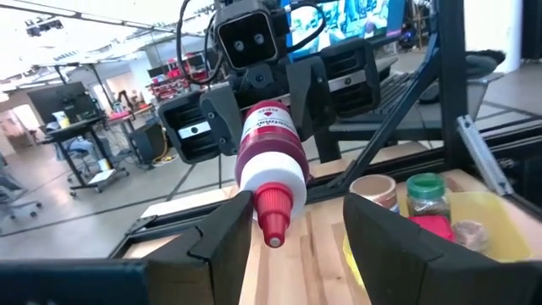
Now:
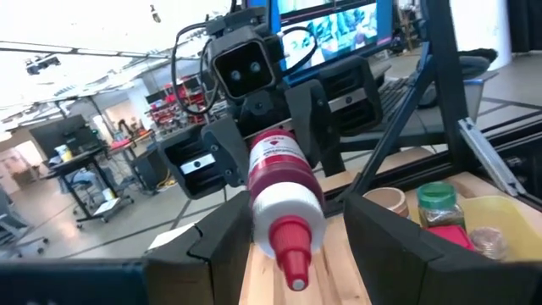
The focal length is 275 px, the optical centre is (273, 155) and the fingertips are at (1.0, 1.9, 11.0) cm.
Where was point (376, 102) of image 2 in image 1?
[375, 86]
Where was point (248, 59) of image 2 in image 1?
[253, 30]
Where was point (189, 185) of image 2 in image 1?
[185, 150]
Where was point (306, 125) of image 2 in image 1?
[303, 101]
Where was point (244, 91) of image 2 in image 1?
[246, 62]
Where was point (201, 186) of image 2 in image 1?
[197, 152]
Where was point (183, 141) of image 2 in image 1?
[182, 105]
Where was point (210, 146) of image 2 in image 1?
[207, 114]
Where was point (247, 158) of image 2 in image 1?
[241, 128]
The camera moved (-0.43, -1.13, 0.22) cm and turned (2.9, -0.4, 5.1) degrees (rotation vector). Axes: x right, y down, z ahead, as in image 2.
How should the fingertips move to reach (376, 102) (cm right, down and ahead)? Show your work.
In image 1: (375, 86)
Lens distortion: small, but there's too little parallax to triangulate reliably
Depth ≈ 22.6 cm
Right of the camera = (x − centre x) × depth / focal length = (376 − 273) × 22.6 / 275 = 8.5 cm
Down from the camera = (y − centre y) × depth / focal length = (102 − 155) × 22.6 / 275 = -4.4 cm
Offset = (right, down, depth) − fingertips = (8.5, -4.4, 22.6) − (1.0, 1.9, 11.0) = (7.5, -6.3, 11.6) cm
Between the fingers? no
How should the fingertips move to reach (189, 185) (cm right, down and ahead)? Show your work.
In image 1: (185, 150)
Lens distortion: small
With the camera's turn undone = (185, 150) rotated by (-2.9, 0.4, -5.1) degrees = (188, 172)
Shift in y = 172 − 185 = -13 px
Pixels from centre = 172 − 155 = 17 px
Depth = (focal length × move down − pixels from centre × move ahead) / shift = (275 × (-1.13) − 17 × 0.22) / (-13) = (-310.75 − 3.74) / (-13) = -314.49 / (-13) = 24.2 cm
Right of the camera = (x − centre x) × depth / focal length = (189 − 273) × 24.2 / 275 = -7.4 cm
Down from the camera = (y − centre y) × depth / focal length = (185 − 155) × 24.2 / 275 = 2.6 cm
Offset = (right, down, depth) − fingertips = (-7.4, 2.6, 24.2) − (1.0, 1.9, 11.0) = (-8.4, 0.7, 13.2) cm
Between the fingers? no
